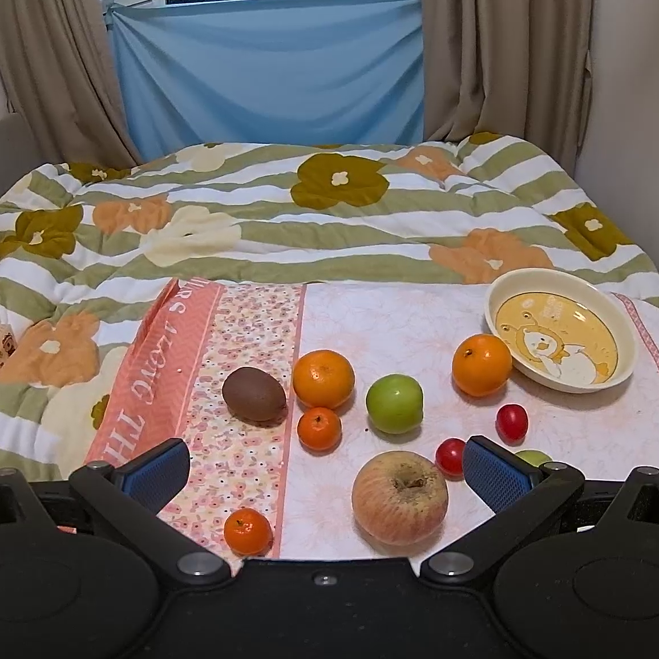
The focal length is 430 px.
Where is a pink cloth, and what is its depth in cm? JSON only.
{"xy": [391, 326], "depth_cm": 48.6}
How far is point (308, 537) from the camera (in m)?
0.319
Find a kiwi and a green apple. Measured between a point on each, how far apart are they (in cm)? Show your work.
Kiwi: at (254, 394), depth ≈ 39.0 cm
Green apple: at (395, 403), depth ≈ 36.0 cm
Difference across the image ≈ 12.6 cm
Depth difference = 39.0 - 36.0 = 3.0 cm
Total distance = sqrt(difference across the image^2 + depth difference^2) = sqrt(12.6^2 + 3.0^2) = 13.0 cm
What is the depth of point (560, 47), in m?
1.067
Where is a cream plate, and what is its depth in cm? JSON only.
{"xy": [499, 300], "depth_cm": 48.6}
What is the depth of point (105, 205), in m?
1.027
